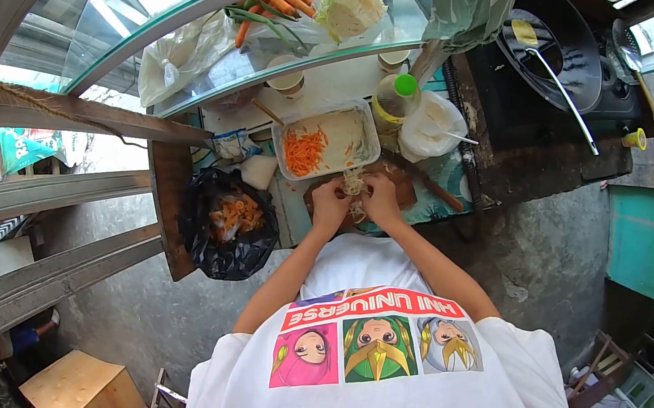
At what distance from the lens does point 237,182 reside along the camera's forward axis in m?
0.585

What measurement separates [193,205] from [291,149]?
24.0 cm

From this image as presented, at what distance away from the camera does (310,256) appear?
455mm

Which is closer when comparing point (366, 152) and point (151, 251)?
point (151, 251)

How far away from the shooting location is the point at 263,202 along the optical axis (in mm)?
589

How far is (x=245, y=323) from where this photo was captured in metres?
0.364

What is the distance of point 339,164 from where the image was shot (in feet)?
1.905

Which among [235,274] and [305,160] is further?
[305,160]

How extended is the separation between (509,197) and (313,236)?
476mm

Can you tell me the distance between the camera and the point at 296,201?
0.615m

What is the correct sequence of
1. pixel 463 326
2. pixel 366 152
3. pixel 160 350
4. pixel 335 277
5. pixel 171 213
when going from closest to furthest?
pixel 463 326
pixel 335 277
pixel 171 213
pixel 366 152
pixel 160 350

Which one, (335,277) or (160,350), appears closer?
(335,277)

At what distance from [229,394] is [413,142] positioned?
19.19 inches

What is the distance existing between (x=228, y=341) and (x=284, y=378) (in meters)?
0.138

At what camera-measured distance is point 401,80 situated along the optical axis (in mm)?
345

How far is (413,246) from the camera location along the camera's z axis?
427mm

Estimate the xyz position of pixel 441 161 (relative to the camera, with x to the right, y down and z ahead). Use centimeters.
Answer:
(25.8, -9.7, 58.1)

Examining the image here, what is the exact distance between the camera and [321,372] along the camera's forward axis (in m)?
0.212

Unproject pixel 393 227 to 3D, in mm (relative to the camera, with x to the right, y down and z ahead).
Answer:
(113, 40, 459)

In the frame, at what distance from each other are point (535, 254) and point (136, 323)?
8.997 ft

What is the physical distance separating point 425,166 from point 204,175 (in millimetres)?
466

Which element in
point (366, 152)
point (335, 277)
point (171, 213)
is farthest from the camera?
point (366, 152)

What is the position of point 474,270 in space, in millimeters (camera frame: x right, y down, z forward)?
(830, 372, 1366)
